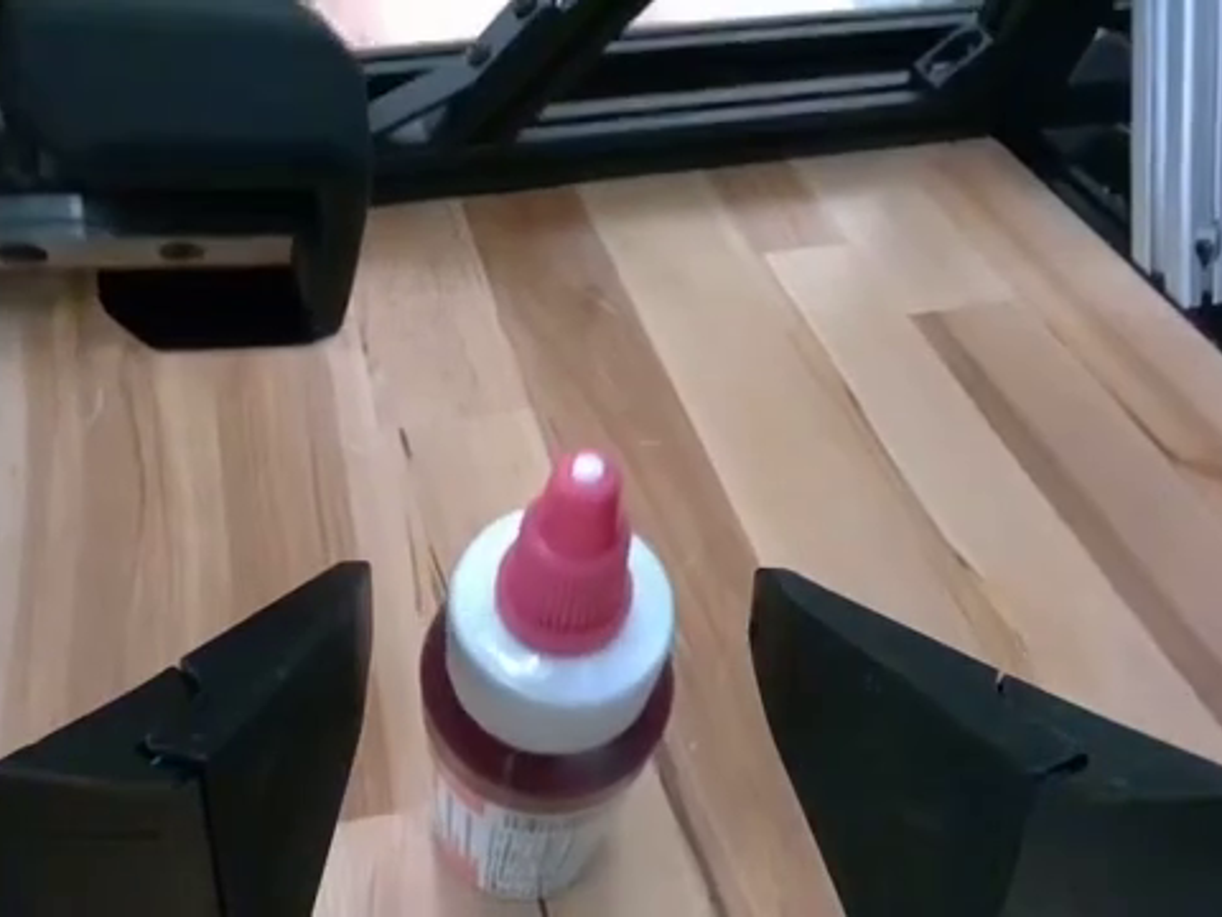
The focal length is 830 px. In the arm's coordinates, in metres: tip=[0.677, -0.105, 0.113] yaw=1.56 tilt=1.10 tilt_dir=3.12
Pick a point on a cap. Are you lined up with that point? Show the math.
Cap: pixel (561, 576)
Going straight down, the gripper lands at: (578, 609)
Gap right in the picture ≈ -0.003 m
Gap up in the picture ≈ -0.003 m
Picture right, in the arm's axes = (cos(yaw), sin(yaw)) = (cos(1.56), sin(1.56)) = (0.011, 1.000)
Picture up, in the arm's axes = (-sin(yaw), cos(yaw)) = (-1.000, 0.011)
Move = gap right · picture right + gap up · picture up = -0.003 · (0.011, 1.000) + (-0.003) · (-1.000, 0.011) = (0.003, -0.003) m
Goal = tip + move = (0.677, -0.105) + (0.003, -0.003) = (0.680, -0.108) m
Distance to move = √(0.003² + (-0.003)²) = 0.004 m
Lined up (within 0.02 m)? 0.004 < 0.02, so yes
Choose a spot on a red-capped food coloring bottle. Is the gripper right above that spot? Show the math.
Red-capped food coloring bottle: pixel (543, 673)
Going straight down, the gripper lands at: (578, 609)
Gap right in the picture ≈ -0.005 m
Gap up in the picture ≈ -0.008 m
Picture right, in the arm's axes = (cos(yaw), sin(yaw)) = (cos(1.56), sin(1.56)) = (0.011, 1.000)
Picture up, in the arm's axes = (-sin(yaw), cos(yaw)) = (-1.000, 0.011)
Move = gap right · picture right + gap up · picture up = -0.005 · (0.011, 1.000) + (-0.008) · (-1.000, 0.011) = (0.008, -0.005) m
Goal = tip + move = (0.677, -0.105) + (0.008, -0.005) = (0.685, -0.110) m
Distance to move = √(0.008² + (-0.005)²) = 0.009 m
Lined up (within 0.02 m)? 0.009 < 0.02, so yes
